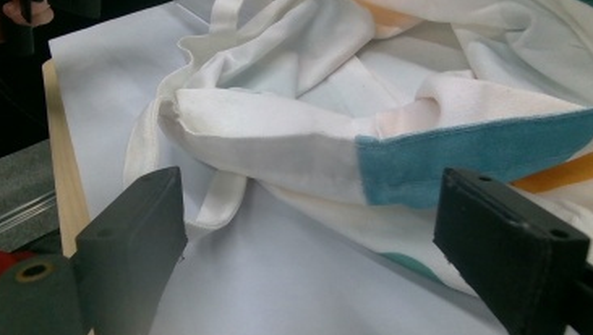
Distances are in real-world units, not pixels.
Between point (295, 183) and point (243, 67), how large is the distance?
0.131m

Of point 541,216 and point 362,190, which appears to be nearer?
point 541,216

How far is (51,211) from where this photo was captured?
3.843ft

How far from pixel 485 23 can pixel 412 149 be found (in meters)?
0.156

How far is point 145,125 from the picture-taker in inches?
7.25

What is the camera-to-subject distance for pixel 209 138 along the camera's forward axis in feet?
0.596

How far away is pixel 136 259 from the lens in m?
0.069

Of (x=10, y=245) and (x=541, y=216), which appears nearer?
(x=541, y=216)

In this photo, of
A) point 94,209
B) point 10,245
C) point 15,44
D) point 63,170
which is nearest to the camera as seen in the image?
point 94,209

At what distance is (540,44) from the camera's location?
21.3 centimetres

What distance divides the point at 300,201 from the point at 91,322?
130 mm

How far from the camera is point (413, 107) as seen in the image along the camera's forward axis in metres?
0.217

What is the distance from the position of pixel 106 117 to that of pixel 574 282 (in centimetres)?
33.3

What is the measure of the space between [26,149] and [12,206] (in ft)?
1.165

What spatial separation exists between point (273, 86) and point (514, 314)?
0.737 feet

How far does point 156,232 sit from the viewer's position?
0.258 feet

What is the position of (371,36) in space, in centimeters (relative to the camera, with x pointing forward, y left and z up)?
(32.2, -6.8, 11.9)

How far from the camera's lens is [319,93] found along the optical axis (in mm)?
283

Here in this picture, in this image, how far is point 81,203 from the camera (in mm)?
243

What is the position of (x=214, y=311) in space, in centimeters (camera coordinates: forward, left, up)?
(16.7, 3.9, -6.9)

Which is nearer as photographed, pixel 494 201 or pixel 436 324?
pixel 494 201

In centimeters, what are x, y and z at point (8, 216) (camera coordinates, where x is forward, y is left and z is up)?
(118.2, 101.4, -17.2)

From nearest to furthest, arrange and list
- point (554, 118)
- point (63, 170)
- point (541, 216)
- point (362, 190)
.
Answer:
point (541, 216) → point (554, 118) → point (362, 190) → point (63, 170)
